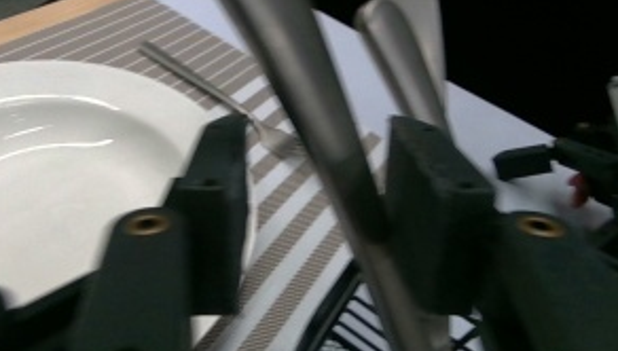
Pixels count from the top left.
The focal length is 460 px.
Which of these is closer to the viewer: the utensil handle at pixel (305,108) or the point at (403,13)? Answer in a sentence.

The utensil handle at pixel (305,108) is closer.

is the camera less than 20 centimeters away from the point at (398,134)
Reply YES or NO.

YES

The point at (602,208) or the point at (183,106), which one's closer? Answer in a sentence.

It's the point at (183,106).

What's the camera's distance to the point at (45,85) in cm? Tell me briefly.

26.9 centimeters or so.

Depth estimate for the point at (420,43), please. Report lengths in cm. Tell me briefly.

About 13.5 centimeters.

